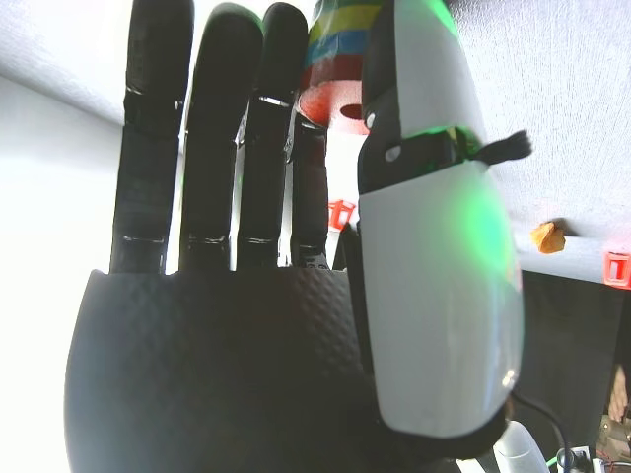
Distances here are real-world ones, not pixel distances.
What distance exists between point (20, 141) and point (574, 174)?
48.8cm

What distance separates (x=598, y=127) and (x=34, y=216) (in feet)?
1.586

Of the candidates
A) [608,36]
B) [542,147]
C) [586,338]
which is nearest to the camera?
[608,36]

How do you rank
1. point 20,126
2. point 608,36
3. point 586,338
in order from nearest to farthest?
point 608,36 → point 20,126 → point 586,338

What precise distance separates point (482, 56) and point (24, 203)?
1.403ft

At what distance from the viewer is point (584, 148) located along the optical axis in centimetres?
16.7

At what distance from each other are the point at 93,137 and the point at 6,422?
341 mm

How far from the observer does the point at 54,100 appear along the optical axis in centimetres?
31.6

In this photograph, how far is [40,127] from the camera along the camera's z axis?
0.313 meters

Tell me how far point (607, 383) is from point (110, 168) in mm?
1424

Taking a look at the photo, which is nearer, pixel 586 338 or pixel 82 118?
pixel 82 118

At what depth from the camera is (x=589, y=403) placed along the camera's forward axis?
954mm

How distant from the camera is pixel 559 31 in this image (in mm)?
102

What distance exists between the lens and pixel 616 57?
0.105 meters

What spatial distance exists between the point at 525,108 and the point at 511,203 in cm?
15.9

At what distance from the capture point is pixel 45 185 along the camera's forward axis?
1.078 ft

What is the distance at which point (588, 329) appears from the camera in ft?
3.170

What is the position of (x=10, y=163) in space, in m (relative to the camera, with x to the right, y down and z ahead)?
(-0.313, -0.084, 0.301)

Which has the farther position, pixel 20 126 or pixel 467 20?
pixel 20 126

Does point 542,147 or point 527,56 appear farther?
point 542,147

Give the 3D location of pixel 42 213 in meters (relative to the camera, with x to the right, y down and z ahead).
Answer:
(-0.305, -0.036, 0.332)

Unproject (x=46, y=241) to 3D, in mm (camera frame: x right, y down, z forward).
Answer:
(-307, -4, 340)

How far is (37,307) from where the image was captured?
1.128 feet
